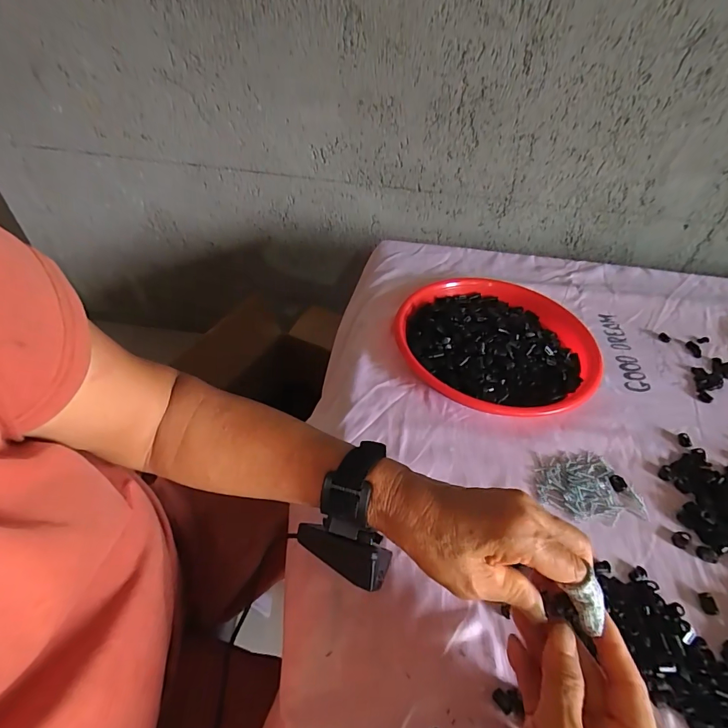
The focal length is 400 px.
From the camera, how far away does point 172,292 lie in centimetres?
105.0

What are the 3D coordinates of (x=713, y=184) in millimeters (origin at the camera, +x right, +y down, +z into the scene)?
(675, -347, 781)

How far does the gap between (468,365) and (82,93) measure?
0.90 metres

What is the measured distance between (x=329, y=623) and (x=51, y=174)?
43.05 inches

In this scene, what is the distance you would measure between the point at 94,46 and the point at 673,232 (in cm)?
118.3

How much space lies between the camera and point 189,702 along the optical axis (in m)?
0.35

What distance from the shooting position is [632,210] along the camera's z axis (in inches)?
32.88

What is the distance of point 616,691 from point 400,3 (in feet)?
2.82

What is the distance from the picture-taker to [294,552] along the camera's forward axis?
13.44 inches

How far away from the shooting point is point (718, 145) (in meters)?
0.74

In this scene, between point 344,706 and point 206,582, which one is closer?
point 344,706

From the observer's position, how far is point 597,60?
670 millimetres

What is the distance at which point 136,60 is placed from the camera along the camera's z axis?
0.74 metres

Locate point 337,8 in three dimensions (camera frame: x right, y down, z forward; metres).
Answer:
(-0.044, -0.593, 0.673)

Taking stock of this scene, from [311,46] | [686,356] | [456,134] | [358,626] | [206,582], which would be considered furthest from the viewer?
[456,134]

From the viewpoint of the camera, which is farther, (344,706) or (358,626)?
(358,626)

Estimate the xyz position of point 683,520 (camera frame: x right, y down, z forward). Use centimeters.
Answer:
(30.3, 14.8, 38.2)

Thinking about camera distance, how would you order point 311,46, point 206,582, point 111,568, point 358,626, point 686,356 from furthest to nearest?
1. point 311,46
2. point 686,356
3. point 206,582
4. point 358,626
5. point 111,568

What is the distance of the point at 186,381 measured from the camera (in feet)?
1.09

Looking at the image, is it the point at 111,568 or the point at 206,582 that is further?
the point at 206,582

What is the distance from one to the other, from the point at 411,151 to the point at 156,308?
740 mm

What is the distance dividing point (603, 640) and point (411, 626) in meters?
0.13

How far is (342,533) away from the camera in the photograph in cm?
29.8
